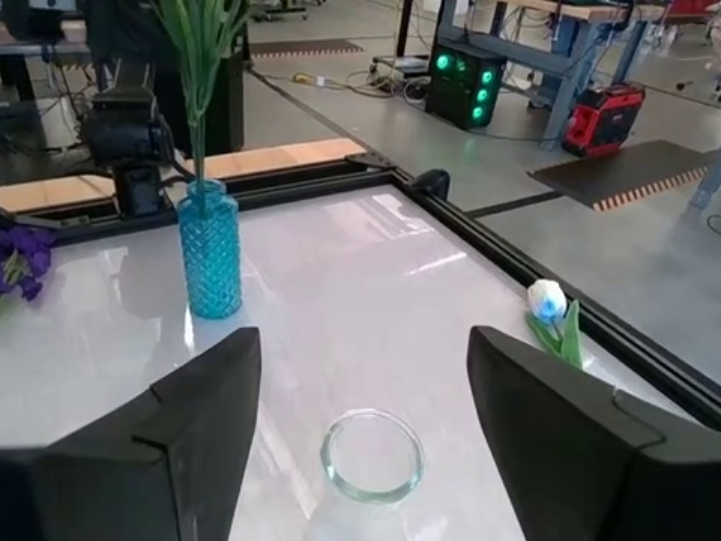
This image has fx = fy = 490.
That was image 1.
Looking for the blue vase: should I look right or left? left
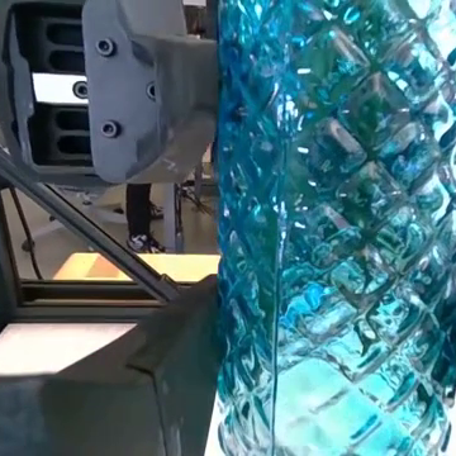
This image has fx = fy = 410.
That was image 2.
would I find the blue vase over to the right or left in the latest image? right
